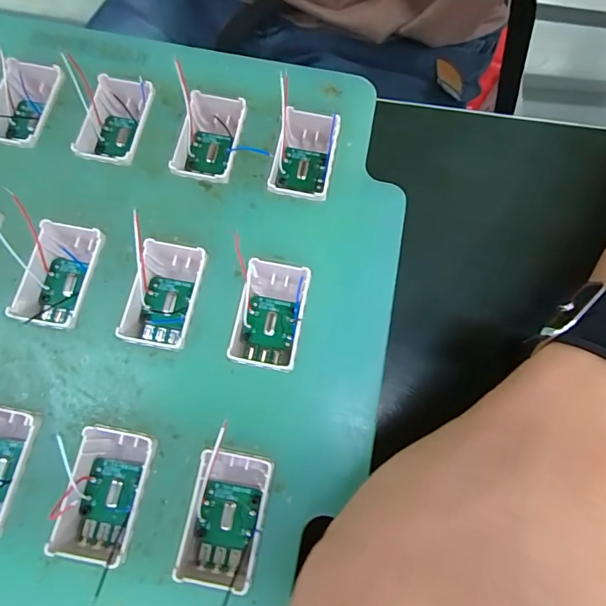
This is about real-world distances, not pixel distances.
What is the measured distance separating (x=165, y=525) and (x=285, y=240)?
0.084 metres

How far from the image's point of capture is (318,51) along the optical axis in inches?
12.97

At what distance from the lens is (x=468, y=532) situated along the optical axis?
7.5 centimetres

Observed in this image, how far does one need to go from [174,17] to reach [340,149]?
1.023 ft

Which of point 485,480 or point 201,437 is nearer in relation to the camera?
point 485,480

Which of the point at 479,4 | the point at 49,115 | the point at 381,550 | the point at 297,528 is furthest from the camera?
the point at 479,4

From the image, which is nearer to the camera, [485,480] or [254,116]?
[485,480]

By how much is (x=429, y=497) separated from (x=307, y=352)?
1.98 inches

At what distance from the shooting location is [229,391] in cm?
11.4

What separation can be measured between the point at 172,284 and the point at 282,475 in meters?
0.066

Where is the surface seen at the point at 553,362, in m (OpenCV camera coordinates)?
(0.057, 0.014, 0.094)

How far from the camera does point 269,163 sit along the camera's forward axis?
0.441 feet

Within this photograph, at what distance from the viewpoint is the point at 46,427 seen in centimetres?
11.1

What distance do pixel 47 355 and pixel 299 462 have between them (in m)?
0.076

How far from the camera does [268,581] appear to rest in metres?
0.103

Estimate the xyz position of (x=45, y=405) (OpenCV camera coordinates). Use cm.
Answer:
(-7.0, 2.8, 11.3)

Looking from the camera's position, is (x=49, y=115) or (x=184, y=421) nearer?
(x=184, y=421)

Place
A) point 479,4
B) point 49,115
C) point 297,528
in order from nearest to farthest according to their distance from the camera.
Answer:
point 297,528 → point 49,115 → point 479,4

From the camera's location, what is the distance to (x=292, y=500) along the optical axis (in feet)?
0.355

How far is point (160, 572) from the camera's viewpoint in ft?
0.337

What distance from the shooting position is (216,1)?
0.339 meters

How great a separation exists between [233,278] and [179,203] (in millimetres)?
30

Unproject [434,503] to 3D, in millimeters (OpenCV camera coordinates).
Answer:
(25, 38, 79)
